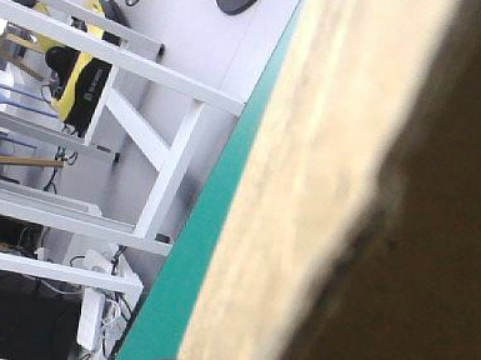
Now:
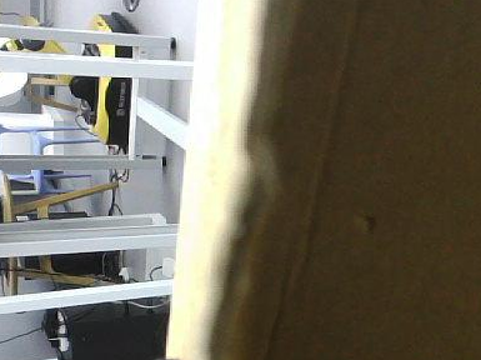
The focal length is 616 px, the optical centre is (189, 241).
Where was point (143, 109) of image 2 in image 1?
[113, 100]
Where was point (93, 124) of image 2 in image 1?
[57, 98]
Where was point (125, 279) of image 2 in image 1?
[41, 258]
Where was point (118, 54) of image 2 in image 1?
[104, 39]
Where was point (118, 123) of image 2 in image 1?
[82, 105]
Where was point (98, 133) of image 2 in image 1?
[59, 108]
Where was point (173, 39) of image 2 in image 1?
[162, 45]
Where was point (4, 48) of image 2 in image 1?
out of view
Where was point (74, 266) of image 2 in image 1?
out of view
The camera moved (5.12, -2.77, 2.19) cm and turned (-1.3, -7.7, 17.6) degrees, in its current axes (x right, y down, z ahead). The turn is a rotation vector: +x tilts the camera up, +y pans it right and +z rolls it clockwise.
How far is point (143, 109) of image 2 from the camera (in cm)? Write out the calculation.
In image 1: (113, 100)
Lens distortion: small
Without the rotation = (113, 100) rotated by (1.3, 7.7, -17.6) degrees = (154, 104)
Disparity in x = 154 - 143 = 11 px
Pixels from centre = 154 - 189 = -35 px
Depth = (focal length * move right - pixels from centre * move ahead) / disparity = (616 * 5.12 - (-35) * 2.19) / 11 = (3153.92 - (-76.65)) / 11 = 3230.57 / 11 = 293.7 cm
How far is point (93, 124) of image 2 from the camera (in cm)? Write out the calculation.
In image 1: (57, 98)
Lens distortion: small
Without the rotation = (57, 98) rotated by (1.3, 7.7, -17.6) degrees = (102, 120)
Disparity in x = 102 - 93 = 9 px, too small to triangulate
Depth by eye ≈ 363.2 cm
